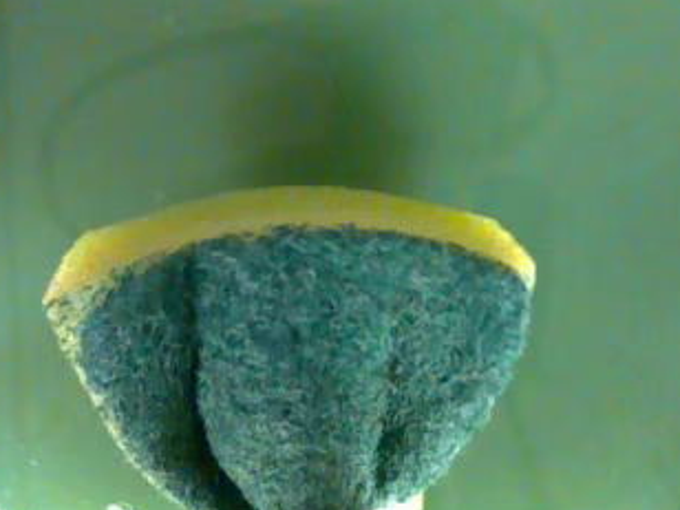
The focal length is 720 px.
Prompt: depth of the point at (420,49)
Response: I'd estimate 11.1 centimetres.

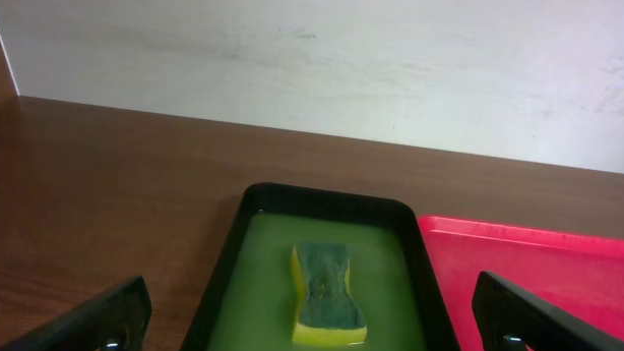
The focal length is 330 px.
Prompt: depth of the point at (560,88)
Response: I'd estimate 56.8 centimetres.

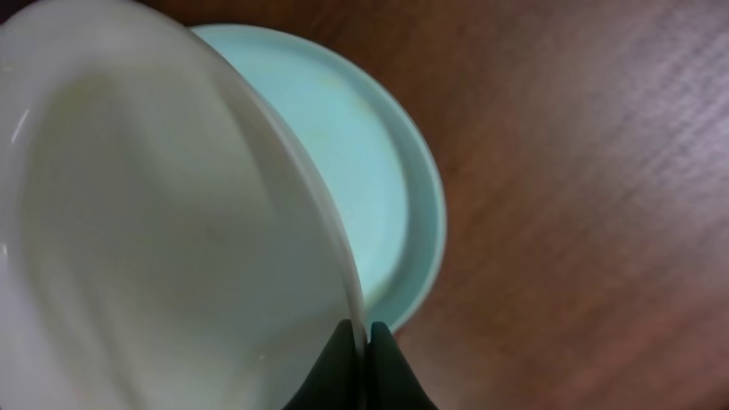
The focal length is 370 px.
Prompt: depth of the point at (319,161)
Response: I'd estimate 19.0 centimetres.

